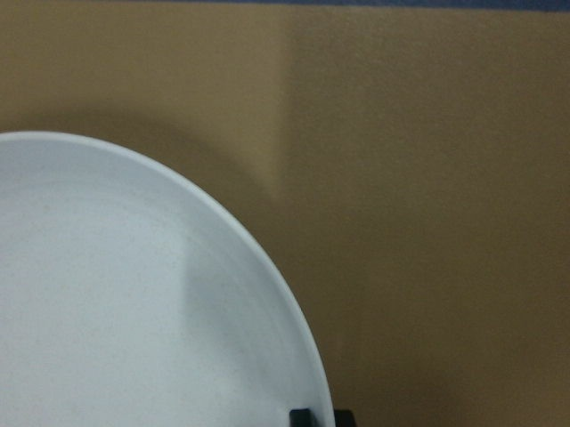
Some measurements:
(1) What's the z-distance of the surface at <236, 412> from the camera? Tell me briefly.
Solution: The surface at <236, 412> appears at a camera distance of 159 millimetres.
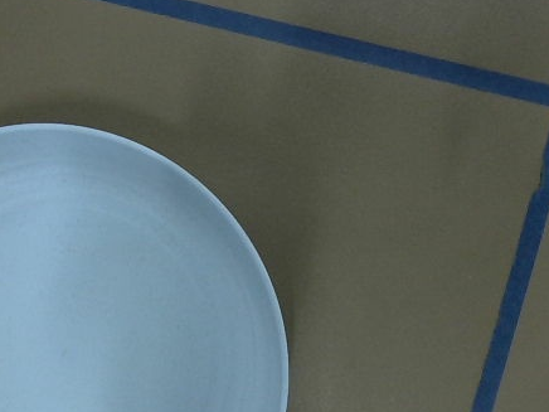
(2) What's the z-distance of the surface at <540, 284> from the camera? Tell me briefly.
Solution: The surface at <540, 284> appears at a camera distance of 284 millimetres.
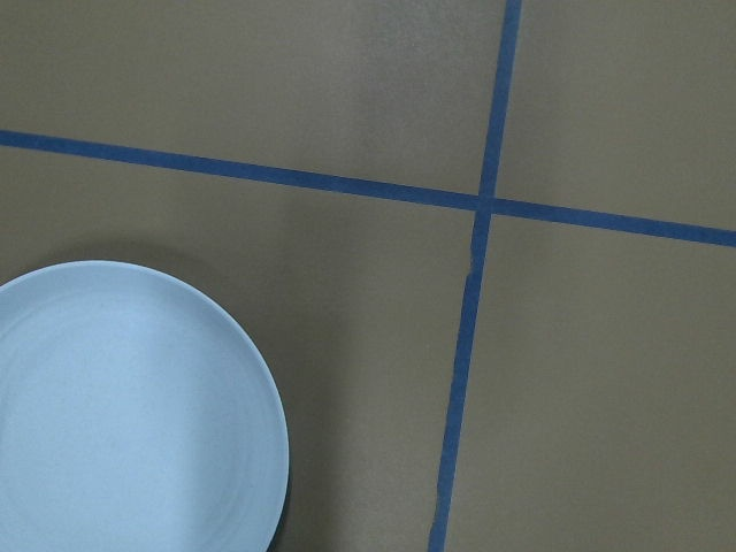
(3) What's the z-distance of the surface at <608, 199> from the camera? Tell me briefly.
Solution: The surface at <608, 199> appears at a camera distance of 333 millimetres.
